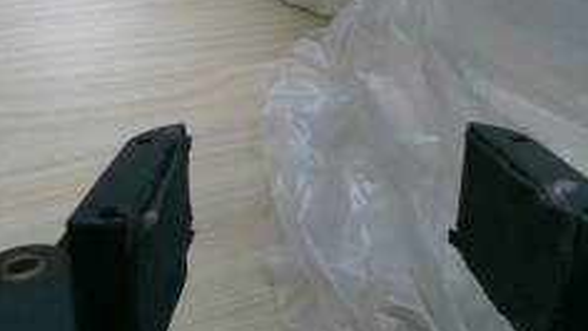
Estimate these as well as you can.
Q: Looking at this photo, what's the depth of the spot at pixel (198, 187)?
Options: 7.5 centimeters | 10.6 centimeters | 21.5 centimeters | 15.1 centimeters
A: 21.5 centimeters
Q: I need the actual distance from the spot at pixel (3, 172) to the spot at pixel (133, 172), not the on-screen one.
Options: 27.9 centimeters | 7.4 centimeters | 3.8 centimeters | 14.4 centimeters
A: 14.4 centimeters
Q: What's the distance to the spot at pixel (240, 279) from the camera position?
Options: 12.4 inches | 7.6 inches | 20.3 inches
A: 7.6 inches
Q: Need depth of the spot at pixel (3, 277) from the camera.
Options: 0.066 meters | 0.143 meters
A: 0.066 meters
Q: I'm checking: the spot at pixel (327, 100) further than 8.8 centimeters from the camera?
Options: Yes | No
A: Yes
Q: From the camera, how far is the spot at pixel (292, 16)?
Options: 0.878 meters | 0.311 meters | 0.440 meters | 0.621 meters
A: 0.311 meters
